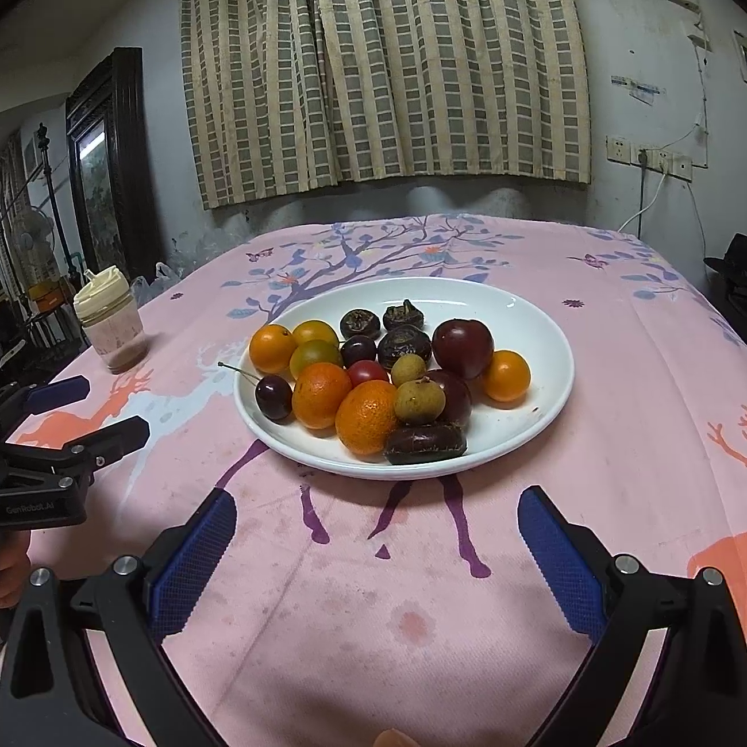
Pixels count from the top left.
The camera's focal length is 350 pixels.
If the fingers spread to 0.02 m, is the dark purple round fruit at pixel (x=463, y=343) too wide for them?
(a) Yes
(b) No
a
Which vertical direction in the frame gets the wrinkled dark fruit at pixel (x=438, y=442) over to the white oval plate at pixel (x=520, y=328)?
(a) up
(b) down
a
The white oval plate at pixel (x=520, y=328) stays put while the wrinkled dark fruit at pixel (x=438, y=442) is moved to it. Is that move closer to the camera or farther from the camera?
(a) closer
(b) farther
b
So the gripper opens to 0.04 m. Is the wrinkled dark fruit at pixel (x=438, y=442) narrow enough for it?
(a) No
(b) Yes
b
Would the white oval plate at pixel (x=520, y=328) need to be nudged right or left to be horizontally centred in the image?
(a) right
(b) left
b
Tell me the move, in the camera's own directions (left/right, up/down, forward/back), that brings the wrinkled dark fruit at pixel (x=438, y=442) to where the dark purple round fruit at pixel (x=463, y=343) is.
(a) 0.02 m left; 0.05 m up; 0.04 m forward
(b) 0.02 m right; 0.05 m down; 0.04 m forward
(c) 0.02 m left; 0.05 m down; 0.04 m forward
(d) 0.02 m right; 0.05 m up; 0.04 m forward
d
